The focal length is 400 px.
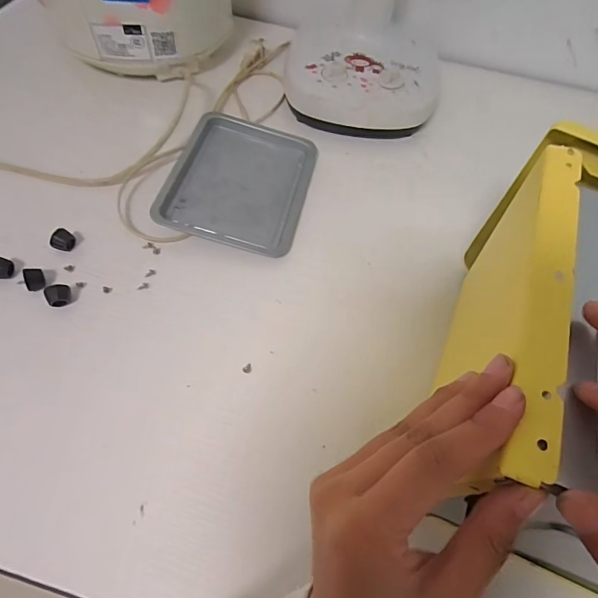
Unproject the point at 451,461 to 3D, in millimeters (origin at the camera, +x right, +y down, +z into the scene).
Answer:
(54, 58, 143)

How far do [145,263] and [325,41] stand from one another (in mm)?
350

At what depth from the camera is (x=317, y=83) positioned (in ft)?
1.476

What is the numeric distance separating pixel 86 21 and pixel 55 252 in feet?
0.875

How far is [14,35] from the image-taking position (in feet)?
1.731

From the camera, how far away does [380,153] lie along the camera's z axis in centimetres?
46.3

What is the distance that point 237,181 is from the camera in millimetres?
419

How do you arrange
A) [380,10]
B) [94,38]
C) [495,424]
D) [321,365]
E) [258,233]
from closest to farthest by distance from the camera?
[495,424], [321,365], [258,233], [94,38], [380,10]

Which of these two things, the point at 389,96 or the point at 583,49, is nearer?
the point at 389,96

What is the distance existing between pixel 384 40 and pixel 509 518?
546mm

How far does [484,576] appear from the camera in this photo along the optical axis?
14.3 cm

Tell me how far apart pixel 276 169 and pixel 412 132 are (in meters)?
0.180

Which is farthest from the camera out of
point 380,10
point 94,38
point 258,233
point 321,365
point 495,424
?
point 380,10

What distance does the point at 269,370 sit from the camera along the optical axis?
0.323 m

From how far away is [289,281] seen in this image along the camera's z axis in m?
0.364

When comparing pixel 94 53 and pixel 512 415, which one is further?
pixel 94 53

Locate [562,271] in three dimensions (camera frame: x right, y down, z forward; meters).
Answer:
(0.120, -0.013, 0.183)

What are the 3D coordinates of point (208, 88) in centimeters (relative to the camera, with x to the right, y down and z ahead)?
(-11.2, -26.2, 49.8)

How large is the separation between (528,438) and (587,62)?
1.997ft

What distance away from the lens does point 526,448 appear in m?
0.145

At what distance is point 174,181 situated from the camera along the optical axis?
0.396 m

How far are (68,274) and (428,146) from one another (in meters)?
0.407

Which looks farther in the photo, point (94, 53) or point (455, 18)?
point (455, 18)
